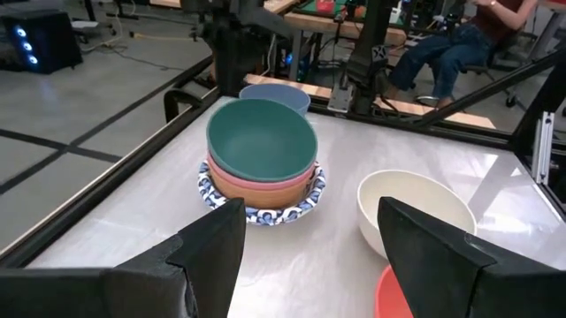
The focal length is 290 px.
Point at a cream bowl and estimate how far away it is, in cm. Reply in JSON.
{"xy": [405, 185], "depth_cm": 44.9}
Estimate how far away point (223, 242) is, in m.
0.079
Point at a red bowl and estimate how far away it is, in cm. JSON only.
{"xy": [392, 306], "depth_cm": 31.9}
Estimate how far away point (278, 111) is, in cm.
44.4
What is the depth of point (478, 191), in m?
0.537
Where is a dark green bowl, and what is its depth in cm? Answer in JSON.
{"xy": [260, 135], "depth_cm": 44.8}
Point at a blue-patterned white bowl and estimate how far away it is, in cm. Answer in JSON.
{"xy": [260, 216], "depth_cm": 37.7}
